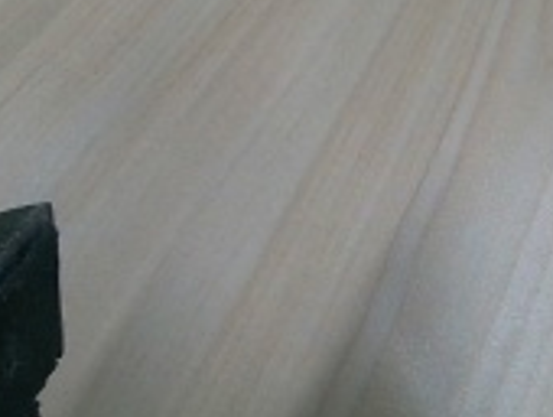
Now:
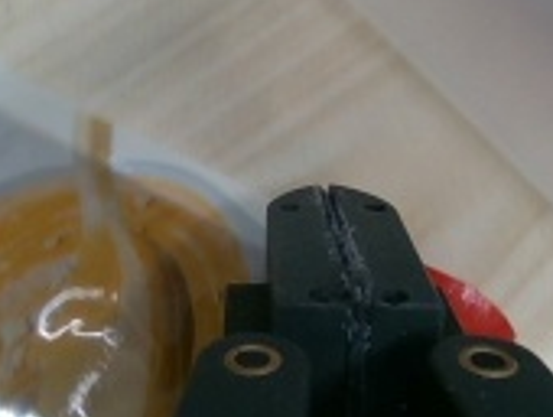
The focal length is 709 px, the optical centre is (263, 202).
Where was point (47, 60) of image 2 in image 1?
out of view
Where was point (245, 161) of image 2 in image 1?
out of view
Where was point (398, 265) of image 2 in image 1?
on the gripper
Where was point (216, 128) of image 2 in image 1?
out of view
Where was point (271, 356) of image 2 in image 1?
on the gripper
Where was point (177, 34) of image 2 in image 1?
out of view
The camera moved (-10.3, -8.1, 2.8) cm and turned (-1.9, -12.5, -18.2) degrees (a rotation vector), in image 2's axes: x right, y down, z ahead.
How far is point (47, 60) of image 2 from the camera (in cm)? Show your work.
In image 1: out of view, so can't triangulate
Estimated depth ≈ 13.0 cm
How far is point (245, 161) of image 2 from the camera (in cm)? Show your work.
In image 1: out of view, so can't triangulate
Estimated depth ≈ 12.6 cm
